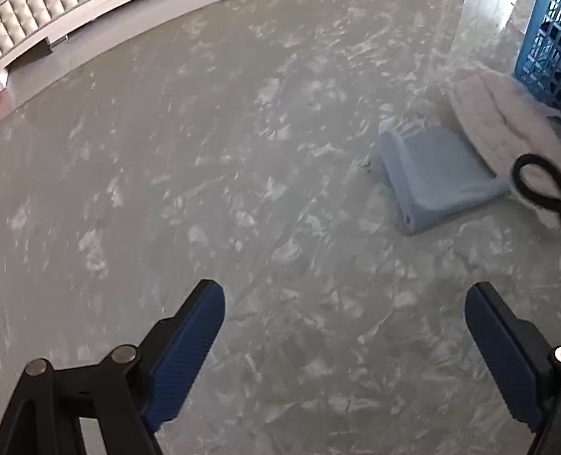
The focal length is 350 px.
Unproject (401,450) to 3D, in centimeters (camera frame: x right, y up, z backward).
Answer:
(6.2, -13.1, -15.9)

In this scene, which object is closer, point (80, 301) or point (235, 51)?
point (80, 301)

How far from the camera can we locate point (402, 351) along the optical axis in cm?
18.4

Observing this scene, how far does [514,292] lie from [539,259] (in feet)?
0.115

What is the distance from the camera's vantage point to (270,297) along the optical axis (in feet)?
0.680

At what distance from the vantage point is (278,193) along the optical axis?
9.29 inches

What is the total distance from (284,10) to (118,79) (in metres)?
0.199

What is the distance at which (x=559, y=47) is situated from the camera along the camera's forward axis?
0.188 m

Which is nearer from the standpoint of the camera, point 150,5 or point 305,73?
point 305,73

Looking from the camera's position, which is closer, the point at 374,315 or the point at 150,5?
the point at 374,315

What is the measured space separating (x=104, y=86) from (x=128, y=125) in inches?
3.16

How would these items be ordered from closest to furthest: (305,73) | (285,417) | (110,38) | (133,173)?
(285,417)
(133,173)
(305,73)
(110,38)

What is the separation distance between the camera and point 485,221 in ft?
0.684

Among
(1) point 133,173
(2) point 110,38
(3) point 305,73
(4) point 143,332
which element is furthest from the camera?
(2) point 110,38

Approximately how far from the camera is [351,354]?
187mm

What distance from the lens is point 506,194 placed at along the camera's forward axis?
0.695 feet

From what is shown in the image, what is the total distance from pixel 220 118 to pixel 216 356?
0.597 ft

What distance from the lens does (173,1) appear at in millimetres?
1114

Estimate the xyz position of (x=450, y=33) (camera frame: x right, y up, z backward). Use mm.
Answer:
(182, 214, -302)

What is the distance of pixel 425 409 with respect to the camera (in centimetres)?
16.7

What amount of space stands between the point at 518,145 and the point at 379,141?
112 mm

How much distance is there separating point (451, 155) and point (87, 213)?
0.287 metres

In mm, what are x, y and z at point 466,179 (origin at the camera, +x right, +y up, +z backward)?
(132, 32, -219)
